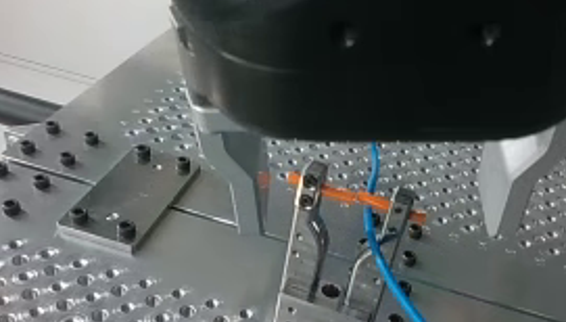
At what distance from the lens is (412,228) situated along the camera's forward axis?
431 millimetres

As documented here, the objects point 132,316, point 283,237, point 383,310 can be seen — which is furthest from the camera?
point 283,237

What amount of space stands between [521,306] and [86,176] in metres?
0.297

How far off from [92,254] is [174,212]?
0.197 feet

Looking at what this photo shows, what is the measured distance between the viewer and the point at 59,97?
184.3 centimetres

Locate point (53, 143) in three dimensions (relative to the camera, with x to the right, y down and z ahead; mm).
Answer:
(-163, -12, 467)

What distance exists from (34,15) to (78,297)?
167.5 cm

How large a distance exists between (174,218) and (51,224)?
0.073 m

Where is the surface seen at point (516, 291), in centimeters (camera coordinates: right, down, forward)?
(15.0, 8.3, 39.4)

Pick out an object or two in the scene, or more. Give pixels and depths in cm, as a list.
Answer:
- clip [314, 235]: 18.8 cm

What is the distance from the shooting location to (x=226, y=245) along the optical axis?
0.399m

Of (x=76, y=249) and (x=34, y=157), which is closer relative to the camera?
(x=76, y=249)

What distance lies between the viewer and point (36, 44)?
1.904 meters

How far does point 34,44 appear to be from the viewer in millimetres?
1906

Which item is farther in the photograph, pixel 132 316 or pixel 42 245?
pixel 42 245

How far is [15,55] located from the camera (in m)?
1.946

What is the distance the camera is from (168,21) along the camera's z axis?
5.672 ft

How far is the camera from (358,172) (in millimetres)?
487
